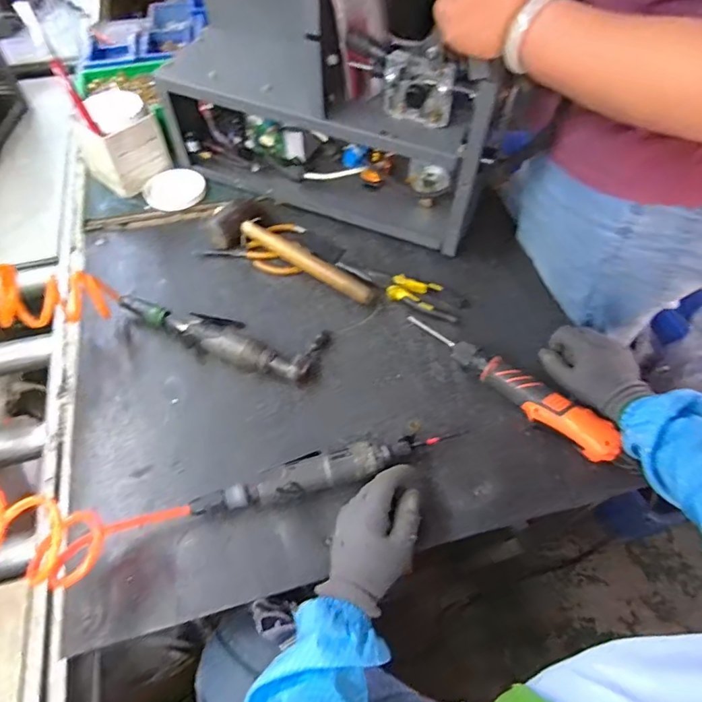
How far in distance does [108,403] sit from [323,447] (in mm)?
291

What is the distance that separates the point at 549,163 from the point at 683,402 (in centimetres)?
32.9

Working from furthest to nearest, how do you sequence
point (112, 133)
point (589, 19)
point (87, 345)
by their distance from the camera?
point (112, 133) → point (87, 345) → point (589, 19)

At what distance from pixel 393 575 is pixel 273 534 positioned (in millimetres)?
149

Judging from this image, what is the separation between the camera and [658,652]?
1.000ft

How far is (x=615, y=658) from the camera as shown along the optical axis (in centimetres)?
31.4

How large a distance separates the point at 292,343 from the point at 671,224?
1.571 ft

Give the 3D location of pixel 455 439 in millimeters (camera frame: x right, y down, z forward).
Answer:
(128, 108, 590)

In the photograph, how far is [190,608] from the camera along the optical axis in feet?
1.637

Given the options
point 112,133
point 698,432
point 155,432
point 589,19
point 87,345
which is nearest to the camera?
point 589,19

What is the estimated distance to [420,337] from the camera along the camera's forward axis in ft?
2.264

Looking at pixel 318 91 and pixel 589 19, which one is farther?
pixel 318 91

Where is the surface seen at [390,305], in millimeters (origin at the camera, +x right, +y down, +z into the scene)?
(58, -67, 716)

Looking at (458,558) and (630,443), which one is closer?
(630,443)

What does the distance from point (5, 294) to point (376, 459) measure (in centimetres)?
48.3

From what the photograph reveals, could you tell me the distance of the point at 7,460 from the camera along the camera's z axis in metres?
0.632

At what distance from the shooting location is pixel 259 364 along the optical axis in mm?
637

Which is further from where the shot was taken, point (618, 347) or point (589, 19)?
point (618, 347)

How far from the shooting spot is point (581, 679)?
30.8 cm

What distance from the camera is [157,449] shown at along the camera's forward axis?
599 millimetres

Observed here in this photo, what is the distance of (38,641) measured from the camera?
1.627 ft

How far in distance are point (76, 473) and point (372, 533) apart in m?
0.363

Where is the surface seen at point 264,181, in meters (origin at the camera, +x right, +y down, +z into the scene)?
(-0.150, -0.293, 0.835)
